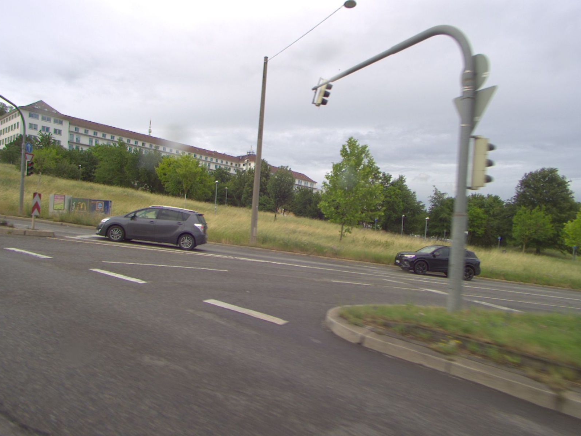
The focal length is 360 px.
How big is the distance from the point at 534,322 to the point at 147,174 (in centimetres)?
6966

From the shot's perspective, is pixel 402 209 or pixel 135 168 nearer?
pixel 402 209

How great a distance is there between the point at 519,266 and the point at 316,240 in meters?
17.0

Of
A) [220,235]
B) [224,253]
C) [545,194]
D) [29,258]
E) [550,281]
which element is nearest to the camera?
[29,258]

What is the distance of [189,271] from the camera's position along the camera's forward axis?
877cm

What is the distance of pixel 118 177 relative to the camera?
70.6 meters

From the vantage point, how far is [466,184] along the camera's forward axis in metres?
6.11

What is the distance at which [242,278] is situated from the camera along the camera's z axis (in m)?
8.78

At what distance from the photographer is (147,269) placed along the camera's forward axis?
324 inches

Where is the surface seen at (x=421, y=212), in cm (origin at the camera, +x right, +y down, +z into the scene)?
(2418, -93, 6692)

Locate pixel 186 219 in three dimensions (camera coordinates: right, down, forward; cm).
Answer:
(-427, 8, 1464)

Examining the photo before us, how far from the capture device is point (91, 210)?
22.1 metres

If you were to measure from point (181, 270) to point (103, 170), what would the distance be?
7510 centimetres

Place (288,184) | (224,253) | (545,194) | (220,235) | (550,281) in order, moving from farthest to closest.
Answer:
1. (545,194)
2. (288,184)
3. (550,281)
4. (220,235)
5. (224,253)

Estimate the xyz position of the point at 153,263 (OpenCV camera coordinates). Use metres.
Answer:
(-3.66, 1.16, 9.47)

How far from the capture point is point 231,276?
28.7ft

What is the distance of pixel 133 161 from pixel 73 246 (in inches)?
2463

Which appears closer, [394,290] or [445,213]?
[394,290]

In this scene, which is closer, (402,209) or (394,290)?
(394,290)

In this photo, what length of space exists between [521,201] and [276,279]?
70157mm

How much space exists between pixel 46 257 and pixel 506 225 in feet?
235

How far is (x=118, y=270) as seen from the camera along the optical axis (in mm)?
7603

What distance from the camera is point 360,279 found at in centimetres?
1173
